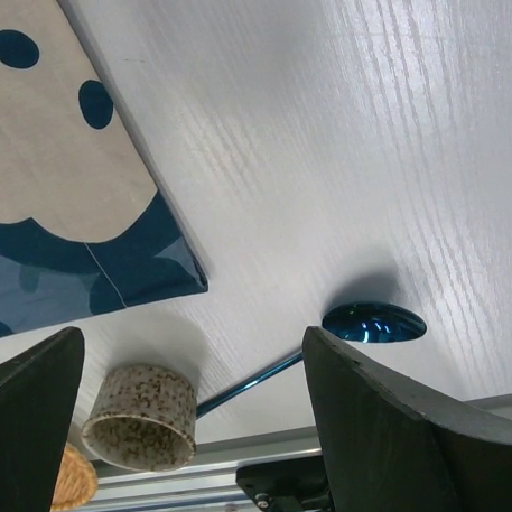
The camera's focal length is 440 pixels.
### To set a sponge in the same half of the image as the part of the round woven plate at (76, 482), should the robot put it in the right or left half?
left

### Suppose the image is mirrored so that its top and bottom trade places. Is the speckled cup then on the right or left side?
left

